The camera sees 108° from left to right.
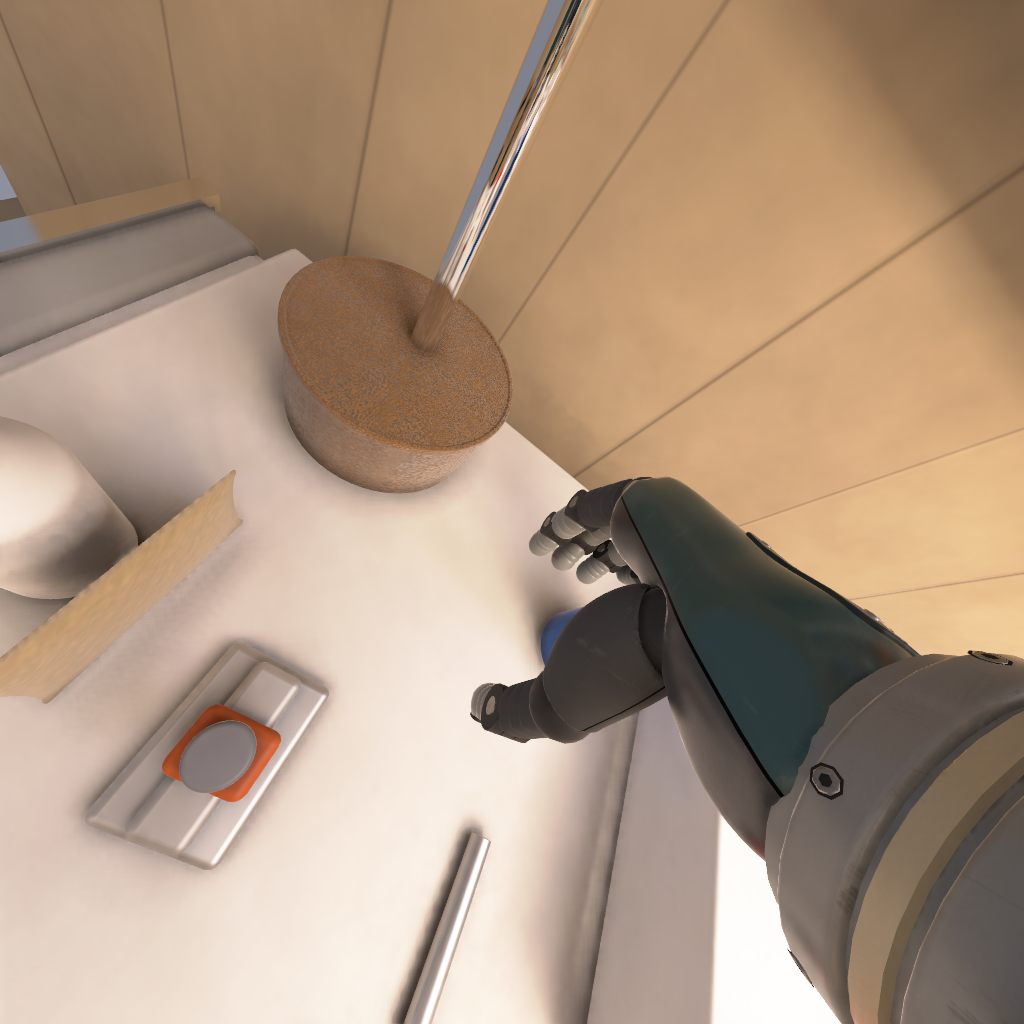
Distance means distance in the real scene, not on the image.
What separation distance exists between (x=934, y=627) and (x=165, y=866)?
48.50 inches

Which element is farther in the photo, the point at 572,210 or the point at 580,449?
the point at 580,449

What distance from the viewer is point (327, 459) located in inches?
17.10

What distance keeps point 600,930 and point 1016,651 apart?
96.8 centimetres

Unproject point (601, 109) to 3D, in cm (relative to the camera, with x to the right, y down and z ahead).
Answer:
(10.0, -44.7, 41.4)

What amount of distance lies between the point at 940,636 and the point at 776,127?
0.988 metres

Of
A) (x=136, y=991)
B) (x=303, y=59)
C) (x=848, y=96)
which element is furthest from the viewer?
(x=303, y=59)

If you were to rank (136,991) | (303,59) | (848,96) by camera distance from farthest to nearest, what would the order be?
(303,59)
(848,96)
(136,991)

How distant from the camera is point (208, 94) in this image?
553 millimetres

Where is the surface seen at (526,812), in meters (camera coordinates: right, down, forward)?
(0.017, 0.344, 0.426)

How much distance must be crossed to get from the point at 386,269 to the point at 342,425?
226 mm

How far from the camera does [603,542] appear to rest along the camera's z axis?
21.5 cm

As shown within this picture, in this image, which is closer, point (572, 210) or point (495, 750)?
point (495, 750)

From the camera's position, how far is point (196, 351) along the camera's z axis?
428 millimetres

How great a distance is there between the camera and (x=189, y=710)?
1.006ft

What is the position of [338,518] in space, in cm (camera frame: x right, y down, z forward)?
(-20.5, 0.8, 44.0)

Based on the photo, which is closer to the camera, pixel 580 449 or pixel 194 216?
pixel 194 216

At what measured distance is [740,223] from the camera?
439mm

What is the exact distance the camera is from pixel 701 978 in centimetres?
31.7

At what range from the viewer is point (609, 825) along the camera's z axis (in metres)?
0.472

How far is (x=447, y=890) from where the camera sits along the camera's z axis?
363 millimetres

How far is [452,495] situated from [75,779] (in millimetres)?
414

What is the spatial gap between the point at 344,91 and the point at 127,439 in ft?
1.709
